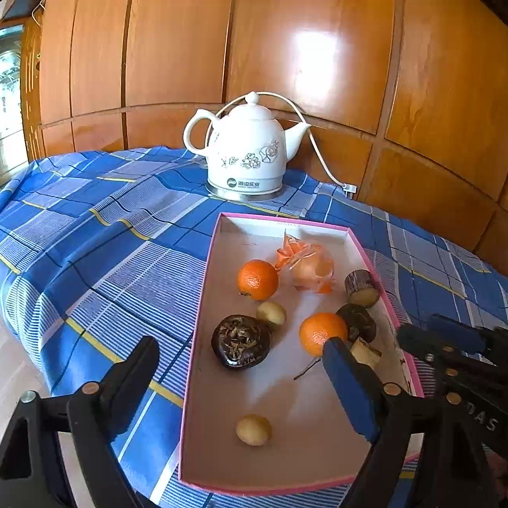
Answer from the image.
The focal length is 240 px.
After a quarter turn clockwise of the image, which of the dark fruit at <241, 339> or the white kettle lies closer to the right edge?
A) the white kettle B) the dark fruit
A)
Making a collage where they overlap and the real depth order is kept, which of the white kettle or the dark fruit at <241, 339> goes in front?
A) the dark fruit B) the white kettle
A)
